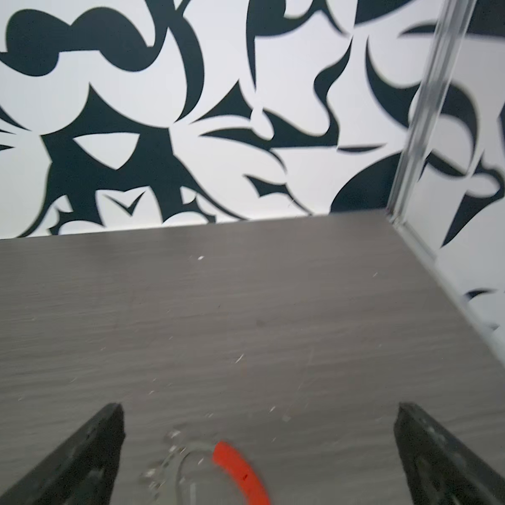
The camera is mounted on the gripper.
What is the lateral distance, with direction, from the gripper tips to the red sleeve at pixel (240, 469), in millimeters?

19 mm left

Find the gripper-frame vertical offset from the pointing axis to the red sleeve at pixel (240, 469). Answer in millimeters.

211 mm down

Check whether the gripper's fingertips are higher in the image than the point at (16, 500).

yes

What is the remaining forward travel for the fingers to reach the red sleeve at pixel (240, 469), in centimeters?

9.6 cm

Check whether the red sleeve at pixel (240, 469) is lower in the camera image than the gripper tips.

yes

